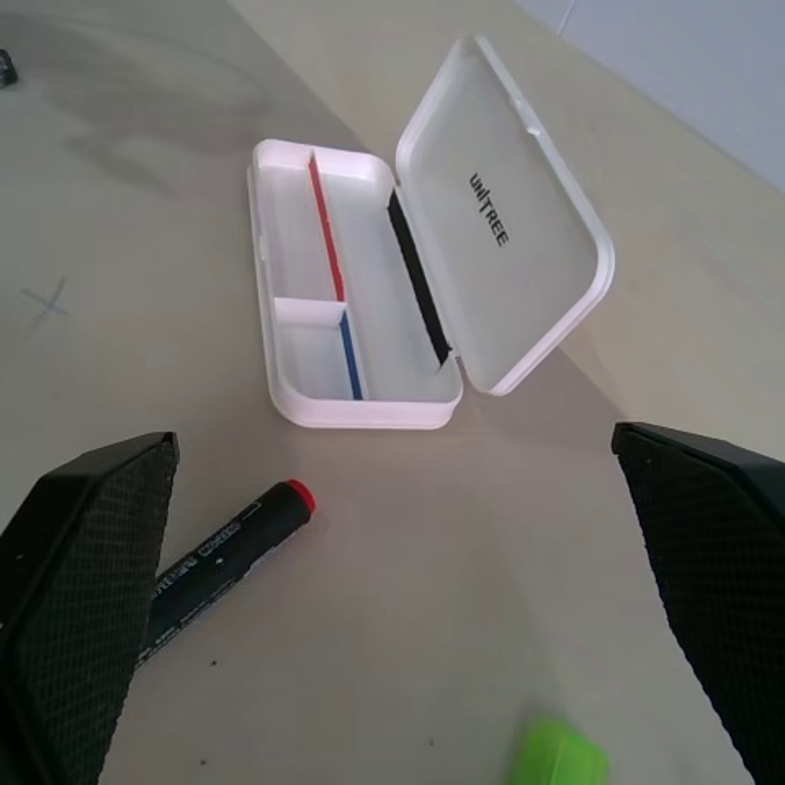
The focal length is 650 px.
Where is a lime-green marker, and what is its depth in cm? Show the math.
Pixel: (555, 756)
Opposite edges: (519, 752), (604, 752)
Span in pixels = 604 - 519 = 85 px
Physical span ≈ 2.7 cm
Distance from the camera = focal length × physical span / span in pixels = 650 × 2.7 / 85 = 20.6 cm
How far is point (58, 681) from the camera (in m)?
0.062
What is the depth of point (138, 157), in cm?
36.9
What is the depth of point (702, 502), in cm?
7.8
